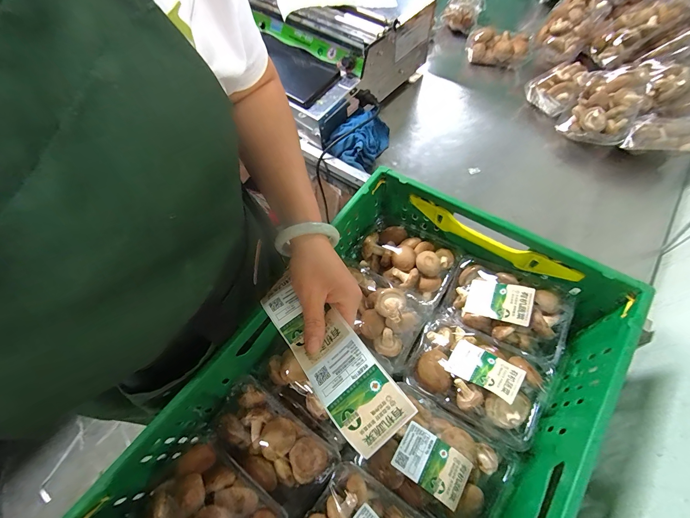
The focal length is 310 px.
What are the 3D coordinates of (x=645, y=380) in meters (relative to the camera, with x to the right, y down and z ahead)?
(0.438, 0.178, 0.448)

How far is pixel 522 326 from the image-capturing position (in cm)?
43.3

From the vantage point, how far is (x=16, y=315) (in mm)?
153

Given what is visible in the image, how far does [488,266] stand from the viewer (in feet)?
1.682

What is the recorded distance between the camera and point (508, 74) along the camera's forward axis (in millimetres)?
840

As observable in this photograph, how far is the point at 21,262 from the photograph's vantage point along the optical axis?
0.150 metres

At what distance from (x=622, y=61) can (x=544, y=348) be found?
748 millimetres

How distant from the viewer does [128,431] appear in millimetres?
1129

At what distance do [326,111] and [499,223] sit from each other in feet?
1.395

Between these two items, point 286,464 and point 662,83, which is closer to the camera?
point 286,464

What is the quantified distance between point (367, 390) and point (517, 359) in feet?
0.898

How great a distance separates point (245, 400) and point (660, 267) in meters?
0.747

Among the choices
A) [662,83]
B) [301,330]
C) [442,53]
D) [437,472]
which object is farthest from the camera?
[442,53]

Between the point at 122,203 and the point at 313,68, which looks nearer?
the point at 122,203

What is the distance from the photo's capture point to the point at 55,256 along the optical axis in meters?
0.162

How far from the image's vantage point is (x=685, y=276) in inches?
27.94

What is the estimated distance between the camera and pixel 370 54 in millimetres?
678

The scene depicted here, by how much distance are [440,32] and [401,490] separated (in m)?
1.131

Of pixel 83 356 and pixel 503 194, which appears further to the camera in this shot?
pixel 503 194

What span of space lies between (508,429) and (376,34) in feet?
2.494

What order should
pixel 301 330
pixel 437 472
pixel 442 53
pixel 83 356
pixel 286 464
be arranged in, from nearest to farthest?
pixel 83 356
pixel 301 330
pixel 437 472
pixel 286 464
pixel 442 53

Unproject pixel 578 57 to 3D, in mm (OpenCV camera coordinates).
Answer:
(579, -500, 763)

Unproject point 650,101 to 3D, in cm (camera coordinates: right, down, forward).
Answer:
(65.1, -33.5, 65.5)
